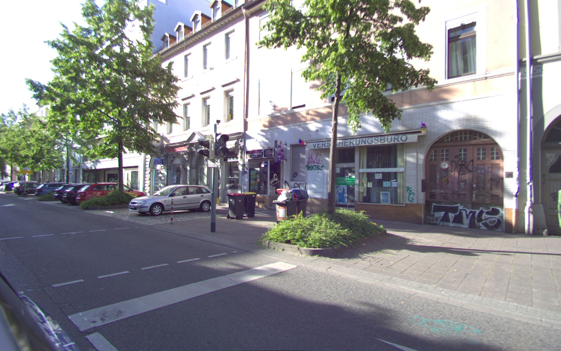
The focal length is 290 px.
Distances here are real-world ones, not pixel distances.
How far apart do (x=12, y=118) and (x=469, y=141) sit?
62.5 metres

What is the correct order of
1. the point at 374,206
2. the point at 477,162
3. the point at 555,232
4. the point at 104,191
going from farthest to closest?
the point at 104,191 → the point at 374,206 → the point at 477,162 → the point at 555,232

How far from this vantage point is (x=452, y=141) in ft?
35.3

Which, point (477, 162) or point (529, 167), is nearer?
point (529, 167)

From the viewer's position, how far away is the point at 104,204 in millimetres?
16497

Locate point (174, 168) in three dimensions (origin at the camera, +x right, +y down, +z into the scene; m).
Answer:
(-8.56, -0.53, 24.59)

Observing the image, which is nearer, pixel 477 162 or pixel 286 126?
pixel 477 162

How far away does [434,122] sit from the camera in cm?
1084

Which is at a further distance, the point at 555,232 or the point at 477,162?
the point at 477,162

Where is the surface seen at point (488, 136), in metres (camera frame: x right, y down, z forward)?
(7.29, -1.27, 10.02)

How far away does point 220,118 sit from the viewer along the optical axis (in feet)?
64.2

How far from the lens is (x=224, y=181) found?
19.7 m

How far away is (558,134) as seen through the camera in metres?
8.88

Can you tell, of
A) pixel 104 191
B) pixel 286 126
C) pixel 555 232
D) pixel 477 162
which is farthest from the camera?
pixel 104 191

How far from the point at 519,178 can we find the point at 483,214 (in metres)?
1.62

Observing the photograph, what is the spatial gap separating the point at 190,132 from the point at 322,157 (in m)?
12.0

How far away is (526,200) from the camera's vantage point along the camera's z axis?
9.10m

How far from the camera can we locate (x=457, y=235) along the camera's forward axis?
9.00 metres

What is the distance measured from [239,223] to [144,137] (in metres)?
9.47

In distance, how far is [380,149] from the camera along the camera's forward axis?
1496 centimetres

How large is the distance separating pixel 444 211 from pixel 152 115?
566 inches

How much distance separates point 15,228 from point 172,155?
14.3 m

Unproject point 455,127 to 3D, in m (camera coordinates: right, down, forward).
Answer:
(6.40, -1.62, 10.39)
